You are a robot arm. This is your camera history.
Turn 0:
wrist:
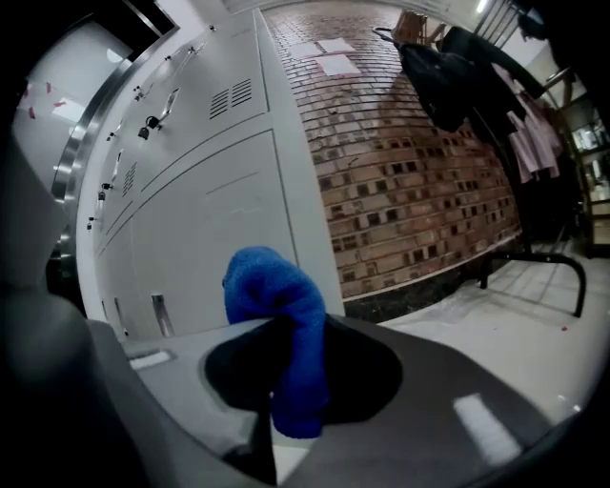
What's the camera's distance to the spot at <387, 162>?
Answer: 513 millimeters
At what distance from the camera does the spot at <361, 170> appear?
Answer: 530 millimeters
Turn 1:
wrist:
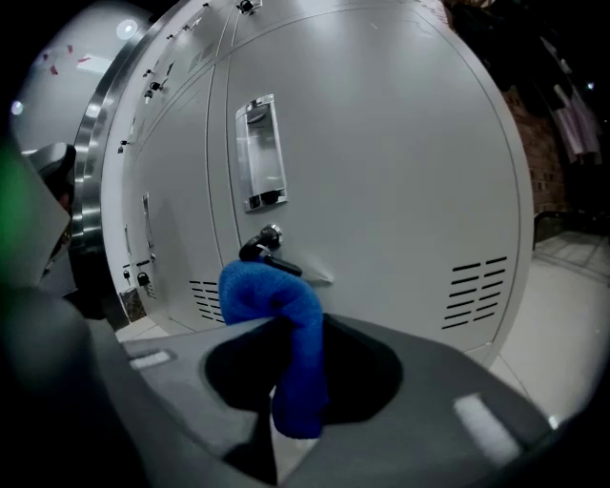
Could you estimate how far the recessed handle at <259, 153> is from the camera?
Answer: 107 millimeters
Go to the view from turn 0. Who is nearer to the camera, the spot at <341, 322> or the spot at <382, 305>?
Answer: the spot at <341, 322>
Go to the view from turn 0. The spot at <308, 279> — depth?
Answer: 94 millimeters
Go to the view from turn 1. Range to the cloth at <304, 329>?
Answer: 91 millimeters
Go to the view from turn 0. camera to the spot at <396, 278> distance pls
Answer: 509 millimeters
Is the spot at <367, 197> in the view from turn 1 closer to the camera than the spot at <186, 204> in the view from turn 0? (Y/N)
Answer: Y
